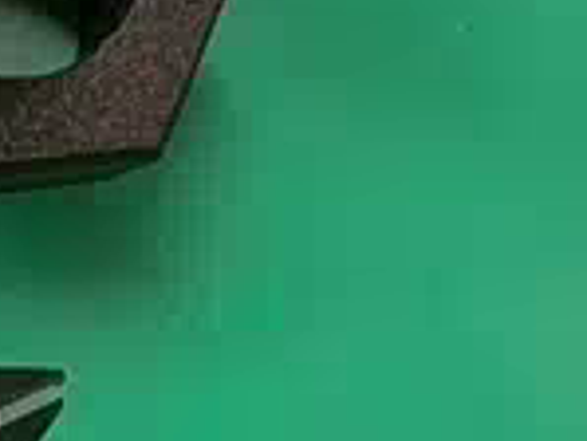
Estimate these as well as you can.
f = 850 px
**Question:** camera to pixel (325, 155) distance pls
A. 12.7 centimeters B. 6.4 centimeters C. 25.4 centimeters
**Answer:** C

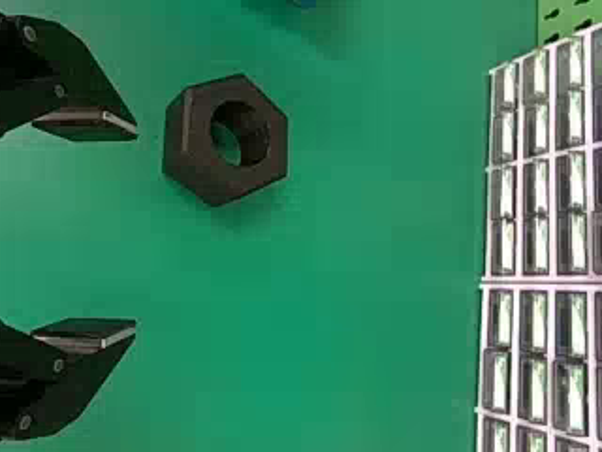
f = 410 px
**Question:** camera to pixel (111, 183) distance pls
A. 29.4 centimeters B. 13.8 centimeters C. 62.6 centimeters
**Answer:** A

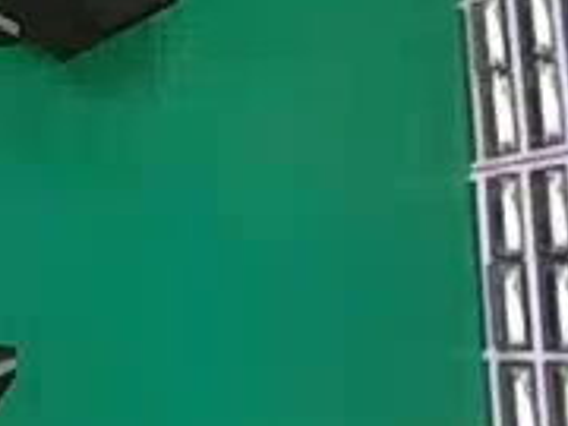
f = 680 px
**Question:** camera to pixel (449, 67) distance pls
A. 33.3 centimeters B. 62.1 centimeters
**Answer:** B

